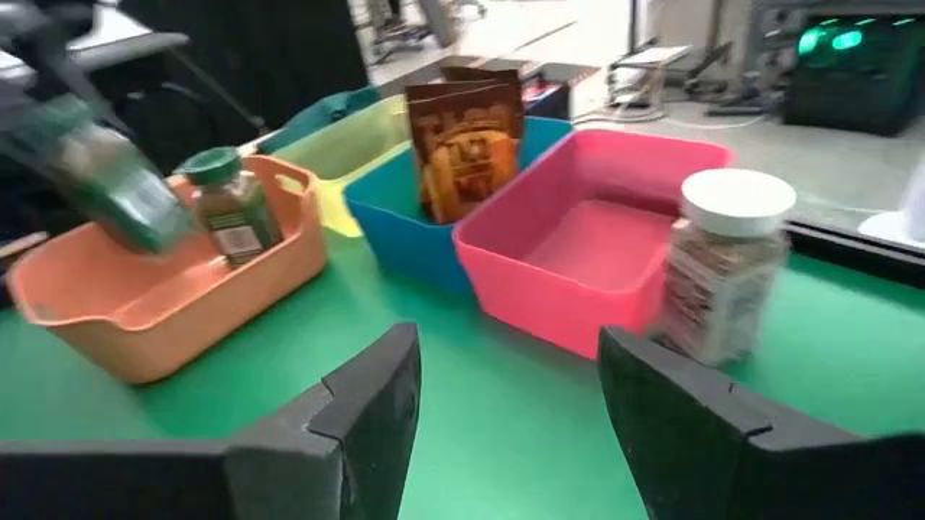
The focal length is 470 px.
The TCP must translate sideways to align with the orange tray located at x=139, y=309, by 29.9 cm to the left.
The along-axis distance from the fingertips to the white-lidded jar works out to 11.6 cm.
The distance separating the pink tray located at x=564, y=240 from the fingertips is 29.3 cm.
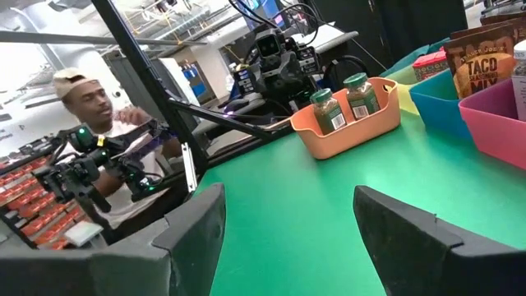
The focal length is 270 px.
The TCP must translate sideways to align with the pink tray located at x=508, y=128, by 23.8 cm to the right.
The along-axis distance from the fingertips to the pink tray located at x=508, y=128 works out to 17.0 cm.
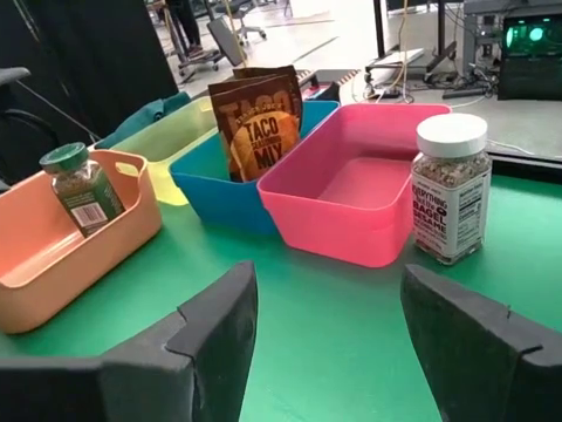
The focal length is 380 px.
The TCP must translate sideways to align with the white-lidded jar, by 9.2 cm to the right.
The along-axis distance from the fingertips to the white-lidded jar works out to 15.6 cm.
